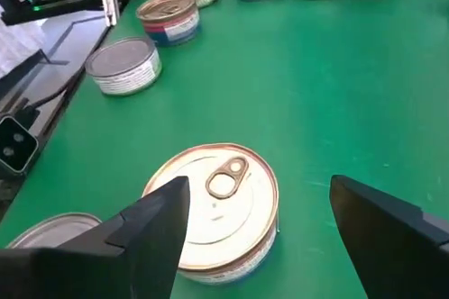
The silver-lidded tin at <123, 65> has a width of 8 centimetres.
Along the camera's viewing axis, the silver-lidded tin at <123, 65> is 34 centimetres out.
